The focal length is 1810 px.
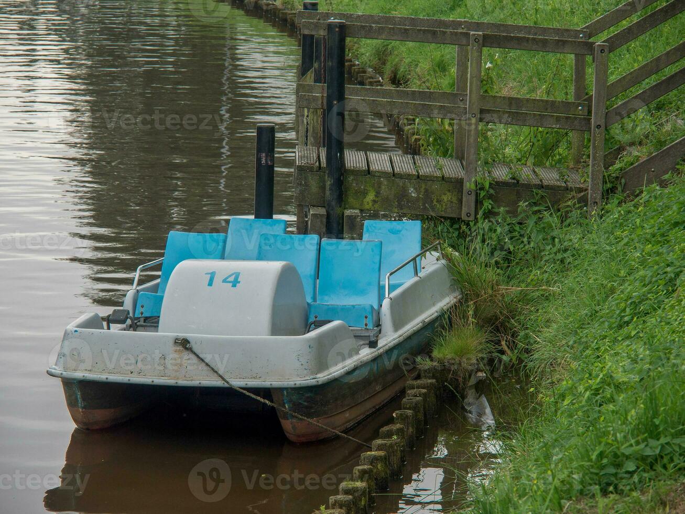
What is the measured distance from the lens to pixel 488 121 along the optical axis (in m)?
17.0

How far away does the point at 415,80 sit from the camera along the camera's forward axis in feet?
111

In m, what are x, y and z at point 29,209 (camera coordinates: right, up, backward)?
(-4.31, 0.66, -24.89)

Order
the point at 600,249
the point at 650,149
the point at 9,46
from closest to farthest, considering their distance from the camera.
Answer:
the point at 600,249
the point at 650,149
the point at 9,46

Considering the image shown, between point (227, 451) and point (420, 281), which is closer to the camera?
point (227, 451)

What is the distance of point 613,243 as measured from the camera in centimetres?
1508

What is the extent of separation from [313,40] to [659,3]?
20.2 feet

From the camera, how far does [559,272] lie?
16.2m

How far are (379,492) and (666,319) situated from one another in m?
2.10

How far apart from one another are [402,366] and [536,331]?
1.35m

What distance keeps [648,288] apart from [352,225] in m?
5.75

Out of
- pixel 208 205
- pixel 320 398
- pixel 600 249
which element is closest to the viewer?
pixel 320 398

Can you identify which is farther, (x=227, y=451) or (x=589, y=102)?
(x=589, y=102)

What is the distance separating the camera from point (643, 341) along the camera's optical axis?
10437mm

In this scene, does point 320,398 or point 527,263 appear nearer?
point 320,398

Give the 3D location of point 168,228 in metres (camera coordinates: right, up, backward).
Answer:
(-2.24, 0.36, -23.33)

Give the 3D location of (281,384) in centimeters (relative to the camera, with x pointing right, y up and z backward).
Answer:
(-41, -84, -1197)

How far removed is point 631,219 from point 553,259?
4.81 feet

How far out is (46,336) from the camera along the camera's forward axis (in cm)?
1652

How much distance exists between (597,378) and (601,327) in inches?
91.8

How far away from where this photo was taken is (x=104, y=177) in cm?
2814

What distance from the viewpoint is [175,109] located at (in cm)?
3725

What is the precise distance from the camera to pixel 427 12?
43.9m
